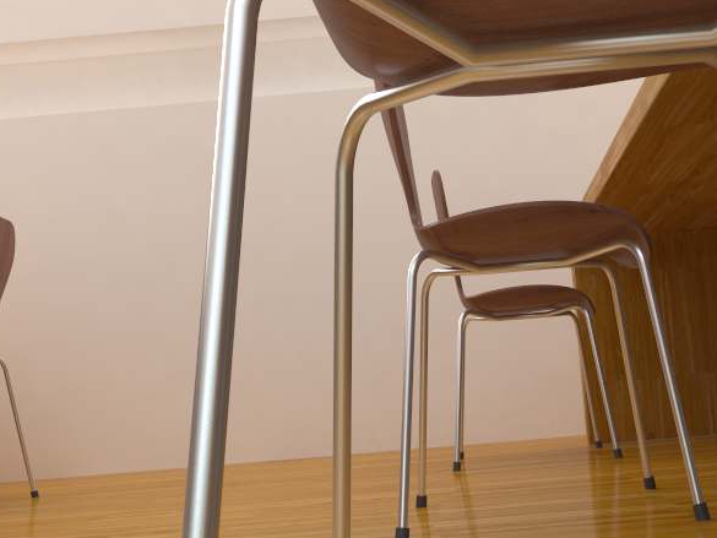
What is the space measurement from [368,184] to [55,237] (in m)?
1.05

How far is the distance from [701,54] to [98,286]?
3.31 metres

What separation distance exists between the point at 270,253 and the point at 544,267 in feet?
7.19

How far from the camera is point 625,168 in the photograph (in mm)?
1974

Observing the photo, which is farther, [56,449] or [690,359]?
[56,449]

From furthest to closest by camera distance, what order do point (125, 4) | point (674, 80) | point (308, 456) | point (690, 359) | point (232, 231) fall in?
point (125, 4)
point (308, 456)
point (690, 359)
point (674, 80)
point (232, 231)

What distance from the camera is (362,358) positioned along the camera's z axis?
3566 mm

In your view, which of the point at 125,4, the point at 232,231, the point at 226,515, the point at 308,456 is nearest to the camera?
the point at 232,231

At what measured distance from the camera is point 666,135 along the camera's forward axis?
5.65ft

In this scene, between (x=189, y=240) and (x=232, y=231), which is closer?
(x=232, y=231)

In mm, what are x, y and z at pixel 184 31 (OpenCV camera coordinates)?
(-585, -806, 3798)

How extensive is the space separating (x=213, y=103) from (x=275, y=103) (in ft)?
0.67

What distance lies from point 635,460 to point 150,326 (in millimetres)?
1911

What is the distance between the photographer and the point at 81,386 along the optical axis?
12.0ft

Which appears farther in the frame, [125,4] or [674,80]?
[125,4]

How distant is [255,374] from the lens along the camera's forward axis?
3601mm

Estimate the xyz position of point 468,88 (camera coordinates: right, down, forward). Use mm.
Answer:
(67, -108, 656)

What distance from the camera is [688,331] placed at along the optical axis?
289 cm

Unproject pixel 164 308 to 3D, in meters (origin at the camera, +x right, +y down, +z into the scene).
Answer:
(-0.63, 0.13, 3.66)

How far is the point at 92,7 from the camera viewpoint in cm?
380

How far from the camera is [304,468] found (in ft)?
9.74

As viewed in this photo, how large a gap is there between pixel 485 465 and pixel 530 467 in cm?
21

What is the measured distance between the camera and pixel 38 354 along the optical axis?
145 inches
